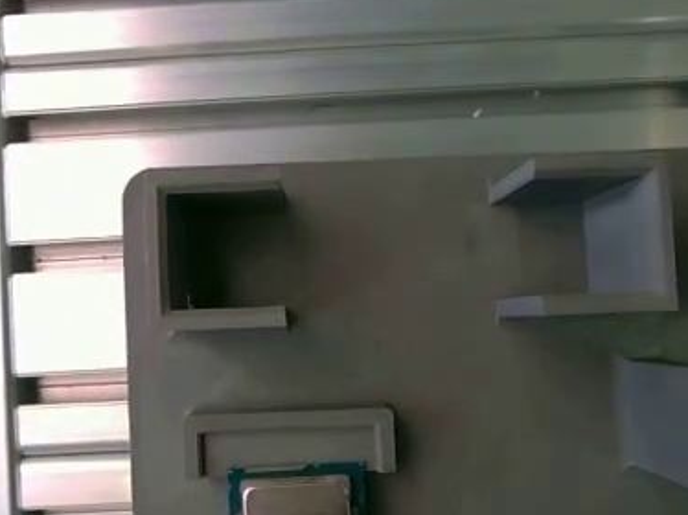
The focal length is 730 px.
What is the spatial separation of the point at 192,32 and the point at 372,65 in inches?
2.23

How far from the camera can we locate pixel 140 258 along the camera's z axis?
21.2 centimetres

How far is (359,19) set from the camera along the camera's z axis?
22.9 cm

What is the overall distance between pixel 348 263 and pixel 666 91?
0.371 feet

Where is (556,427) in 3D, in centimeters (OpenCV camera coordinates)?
(6.2, 5.0, 21.5)

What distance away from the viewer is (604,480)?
21.5 cm

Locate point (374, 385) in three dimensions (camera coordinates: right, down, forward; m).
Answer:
(0.009, 0.037, 0.213)

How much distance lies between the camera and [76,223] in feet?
0.714

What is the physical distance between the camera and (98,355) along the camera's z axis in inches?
8.47

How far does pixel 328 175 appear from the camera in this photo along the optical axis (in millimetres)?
217

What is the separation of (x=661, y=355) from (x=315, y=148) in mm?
120

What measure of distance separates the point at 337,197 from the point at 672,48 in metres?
0.115

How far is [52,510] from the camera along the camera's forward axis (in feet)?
0.692

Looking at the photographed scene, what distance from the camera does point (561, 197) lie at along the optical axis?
21.0 cm

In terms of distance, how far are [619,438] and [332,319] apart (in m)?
0.091

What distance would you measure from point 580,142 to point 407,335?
81 mm

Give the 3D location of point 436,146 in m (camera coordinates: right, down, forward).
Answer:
(0.028, -0.034, 0.227)

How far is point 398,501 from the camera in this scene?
21.0 cm
